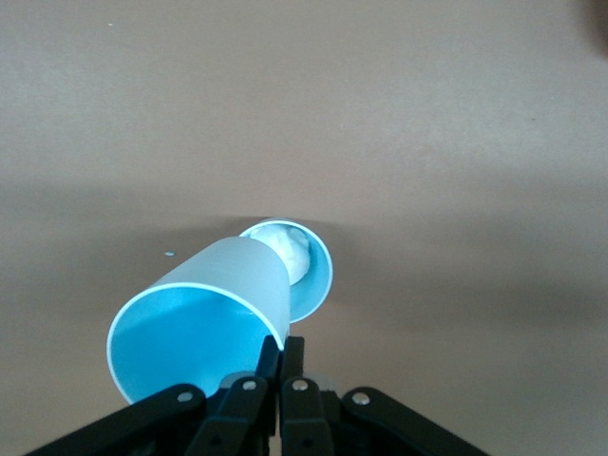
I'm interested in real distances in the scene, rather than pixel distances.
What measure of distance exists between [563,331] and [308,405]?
14.99 inches

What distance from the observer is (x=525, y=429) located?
39.5 cm

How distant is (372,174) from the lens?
329 millimetres

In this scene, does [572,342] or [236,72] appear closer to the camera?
[236,72]

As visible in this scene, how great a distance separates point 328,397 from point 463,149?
281 mm

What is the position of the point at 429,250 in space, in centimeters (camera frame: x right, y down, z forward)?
(11.6, 1.7, 34.7)

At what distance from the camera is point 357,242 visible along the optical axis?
340 millimetres

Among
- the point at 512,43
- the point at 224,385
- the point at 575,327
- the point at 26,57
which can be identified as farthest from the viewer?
the point at 575,327

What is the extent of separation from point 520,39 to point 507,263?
20.2cm

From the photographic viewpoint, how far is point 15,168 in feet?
1.002

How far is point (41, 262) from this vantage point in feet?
1.057

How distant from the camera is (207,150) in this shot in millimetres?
314

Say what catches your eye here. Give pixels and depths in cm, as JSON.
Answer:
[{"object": "blue cup", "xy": [196, 332], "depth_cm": 20.4}, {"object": "paler cup", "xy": [310, 272], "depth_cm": 33.4}]

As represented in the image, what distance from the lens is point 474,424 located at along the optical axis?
389 millimetres

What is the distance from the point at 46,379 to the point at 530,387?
484 mm

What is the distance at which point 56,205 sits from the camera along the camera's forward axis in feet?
1.029

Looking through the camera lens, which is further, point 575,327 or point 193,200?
point 575,327

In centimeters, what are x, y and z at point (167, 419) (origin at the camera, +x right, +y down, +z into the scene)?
(-3.8, 5.1, 10.0)
